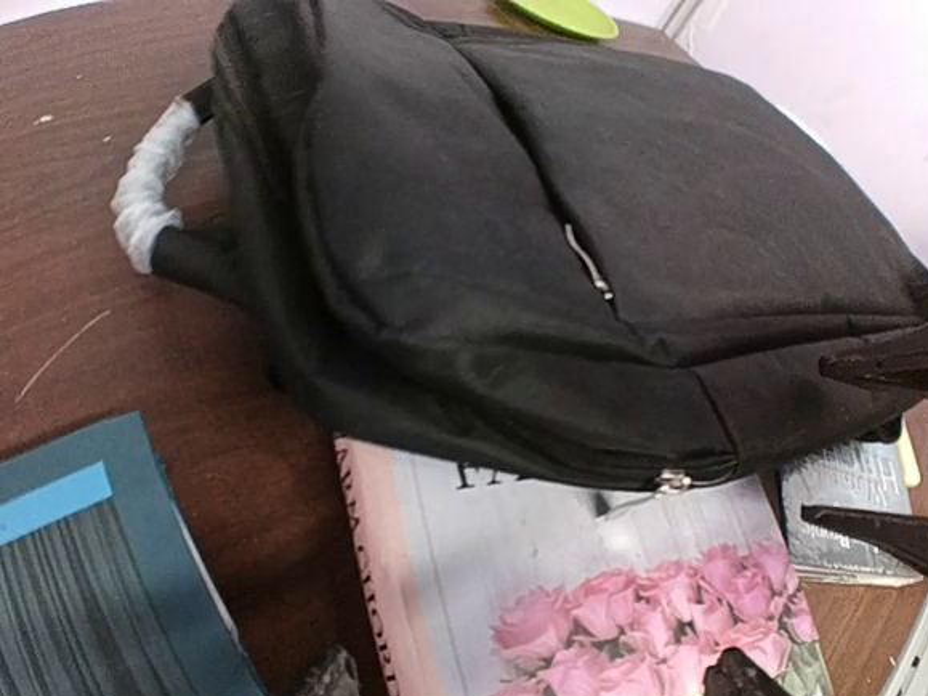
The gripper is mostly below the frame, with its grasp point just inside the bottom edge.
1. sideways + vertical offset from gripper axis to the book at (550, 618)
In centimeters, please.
right by 0.6 cm, down by 3.7 cm
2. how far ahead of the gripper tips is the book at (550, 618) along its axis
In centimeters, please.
5.1 cm
